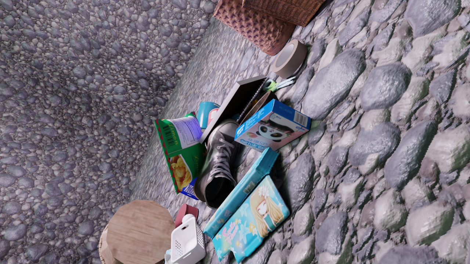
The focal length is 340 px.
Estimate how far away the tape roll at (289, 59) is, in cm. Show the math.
Edges: (302, 43), (277, 75)
True size across the view ≈ 9.8 cm
Apparent size = √((302 - 277)² + (75 - 43)²) = 41 px
Distance from the camera = focal length · true size / apparent size = 340 · 9.8 / 41 = 81.3 cm
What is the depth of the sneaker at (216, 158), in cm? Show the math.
Edges: (234, 120), (208, 206)
True size across the view ≈ 23.3 cm
Apparent size = √((234 - 208)² + (206 - 120)²) = 90 px
Distance from the camera = focal length · true size / apparent size = 340 · 23.3 / 90 = 88.0 cm
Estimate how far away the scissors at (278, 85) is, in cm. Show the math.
Edges: (262, 86), (294, 83)
True size across the view ≈ 7.9 cm
Apparent size = √((294 - 262)² + (86 - 83)²) = 32 px
Distance from the camera = focal length · true size / apparent size = 340 · 7.9 / 32 = 83.9 cm
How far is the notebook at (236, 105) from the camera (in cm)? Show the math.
Edges: (264, 75), (200, 142)
True size across the view ≈ 26.1 cm
Apparent size = √((264 - 200)² + (142 - 75)²) = 93 px
Distance from the camera = focal length · true size / apparent size = 340 · 26.1 / 93 = 95.4 cm
